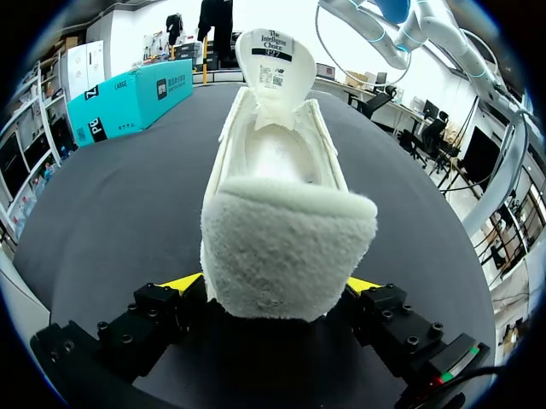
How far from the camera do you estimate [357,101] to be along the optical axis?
166.4 cm

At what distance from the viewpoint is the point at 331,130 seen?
366 millimetres

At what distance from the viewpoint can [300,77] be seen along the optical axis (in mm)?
119

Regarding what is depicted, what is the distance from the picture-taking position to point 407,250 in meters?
0.17

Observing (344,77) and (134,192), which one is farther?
(344,77)

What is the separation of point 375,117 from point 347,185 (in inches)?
155.79

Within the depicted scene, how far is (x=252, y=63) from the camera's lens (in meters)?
0.12

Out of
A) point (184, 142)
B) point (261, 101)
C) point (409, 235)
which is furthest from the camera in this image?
point (184, 142)

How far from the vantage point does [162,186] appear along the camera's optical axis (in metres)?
0.19

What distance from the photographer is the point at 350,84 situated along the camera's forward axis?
7.352 ft

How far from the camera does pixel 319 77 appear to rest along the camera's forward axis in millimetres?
2246

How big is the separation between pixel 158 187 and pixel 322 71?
3141mm

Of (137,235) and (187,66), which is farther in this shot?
(187,66)

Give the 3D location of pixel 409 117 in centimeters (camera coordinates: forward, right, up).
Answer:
(271.7, 307.9, 204.2)

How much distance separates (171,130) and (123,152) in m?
0.11

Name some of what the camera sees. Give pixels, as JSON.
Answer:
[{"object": "white shoe", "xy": [277, 162]}, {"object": "dark table", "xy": [111, 213]}]

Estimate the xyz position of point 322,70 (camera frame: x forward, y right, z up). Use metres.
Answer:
(2.189, 0.835, 2.247)

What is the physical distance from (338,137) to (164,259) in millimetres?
370
